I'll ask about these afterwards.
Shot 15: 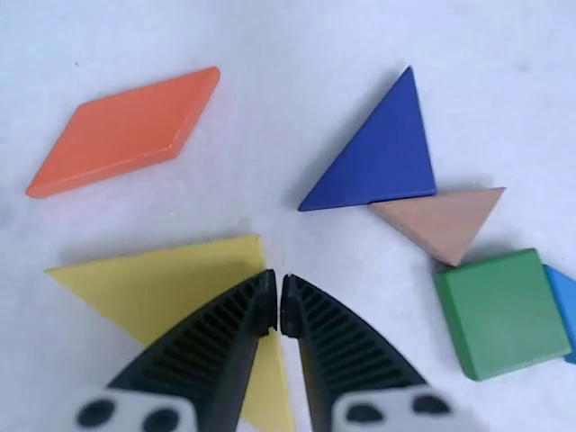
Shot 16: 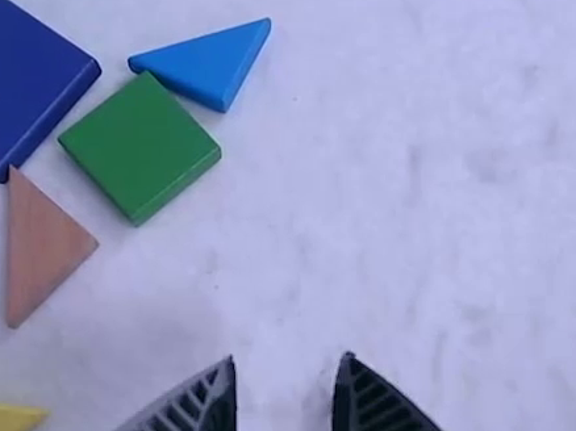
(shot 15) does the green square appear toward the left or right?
right
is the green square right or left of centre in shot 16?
left
